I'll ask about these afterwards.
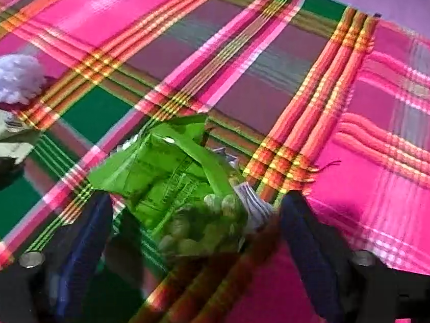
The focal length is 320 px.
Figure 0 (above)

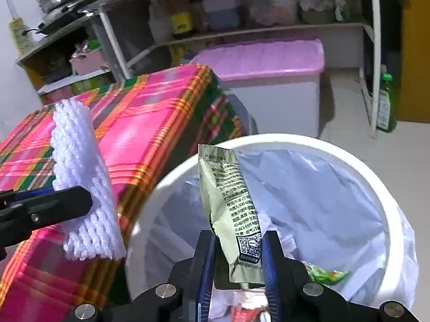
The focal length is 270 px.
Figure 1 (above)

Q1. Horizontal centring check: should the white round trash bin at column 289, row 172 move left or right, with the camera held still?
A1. Left

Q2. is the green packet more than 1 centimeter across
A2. Yes

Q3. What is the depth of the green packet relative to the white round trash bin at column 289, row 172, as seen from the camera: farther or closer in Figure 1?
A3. Closer

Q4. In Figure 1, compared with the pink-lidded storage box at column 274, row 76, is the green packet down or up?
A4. Down

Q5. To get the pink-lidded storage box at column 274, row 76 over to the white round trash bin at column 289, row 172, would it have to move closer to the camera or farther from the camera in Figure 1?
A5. Closer

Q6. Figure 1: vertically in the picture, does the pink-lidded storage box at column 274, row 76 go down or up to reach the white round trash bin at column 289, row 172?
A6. Down

